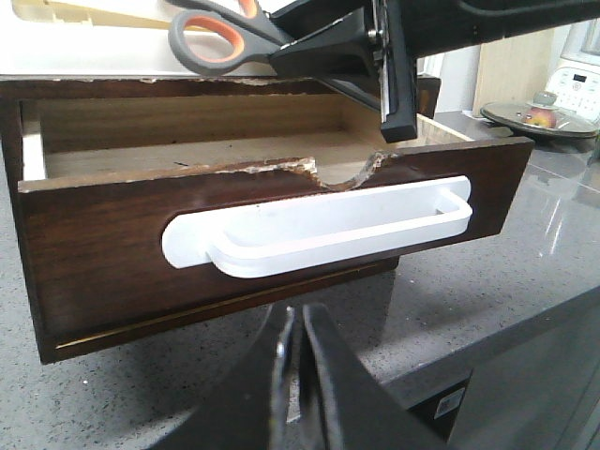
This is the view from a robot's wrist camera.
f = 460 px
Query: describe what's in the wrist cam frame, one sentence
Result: A dark wooden drawer with a white handle sits on a grey speckled countertop, with a black gripper and orange-and-grey scissors above it and a lid in the background.
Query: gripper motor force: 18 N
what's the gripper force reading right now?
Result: 18 N
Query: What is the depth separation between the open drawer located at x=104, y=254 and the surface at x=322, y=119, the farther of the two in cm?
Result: 30.1 cm
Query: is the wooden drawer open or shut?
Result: Open
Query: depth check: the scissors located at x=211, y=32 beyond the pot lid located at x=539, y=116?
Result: Nope
